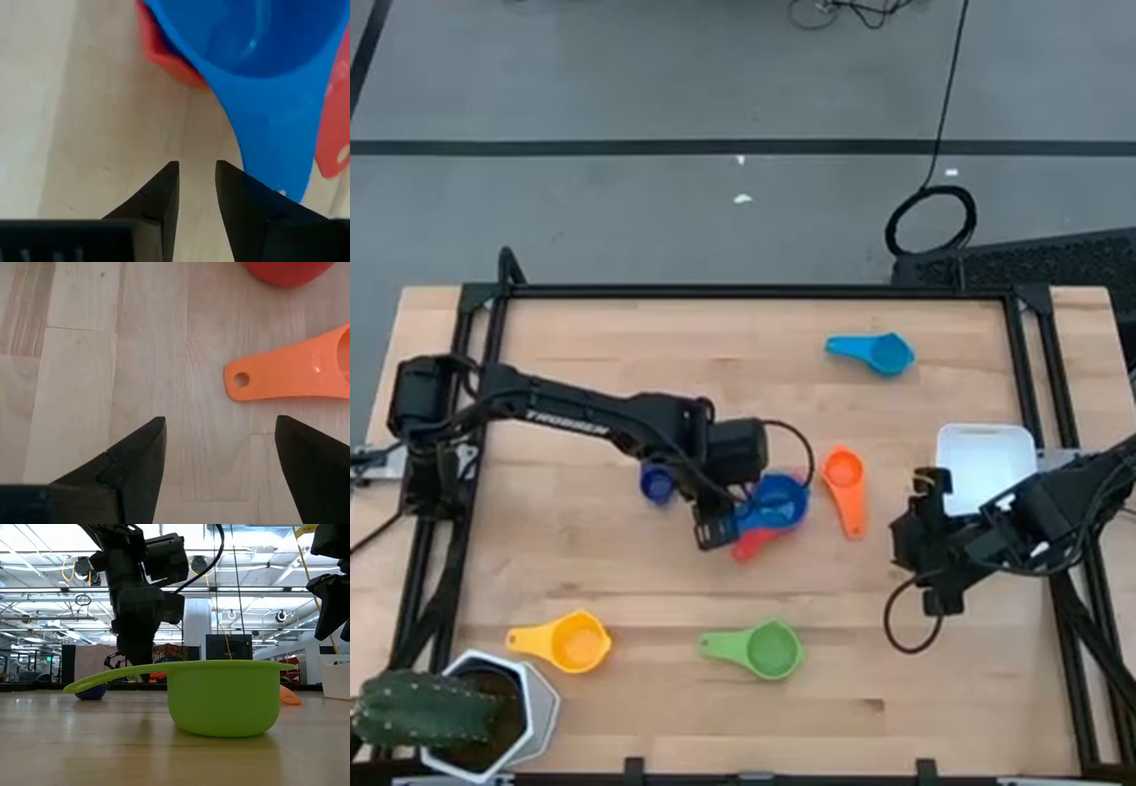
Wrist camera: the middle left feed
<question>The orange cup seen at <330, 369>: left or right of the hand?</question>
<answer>right</answer>
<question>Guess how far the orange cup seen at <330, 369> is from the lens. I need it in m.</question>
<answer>approximately 0.183 metres</answer>
